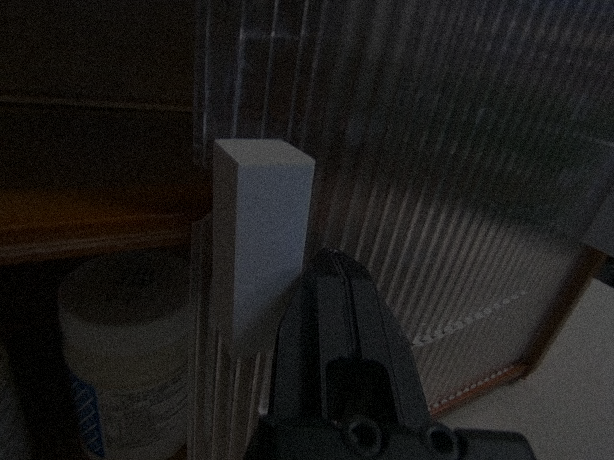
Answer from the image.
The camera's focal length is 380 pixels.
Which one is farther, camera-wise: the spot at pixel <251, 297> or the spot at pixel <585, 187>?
the spot at pixel <585, 187>

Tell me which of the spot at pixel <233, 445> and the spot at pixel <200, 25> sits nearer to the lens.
the spot at pixel <200, 25>

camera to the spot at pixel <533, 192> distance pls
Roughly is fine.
about 17 cm

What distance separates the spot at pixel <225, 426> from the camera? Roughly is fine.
about 14 cm

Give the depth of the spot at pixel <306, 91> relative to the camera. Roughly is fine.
about 10 cm

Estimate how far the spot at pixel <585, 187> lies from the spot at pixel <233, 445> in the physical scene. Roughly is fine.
about 21 cm

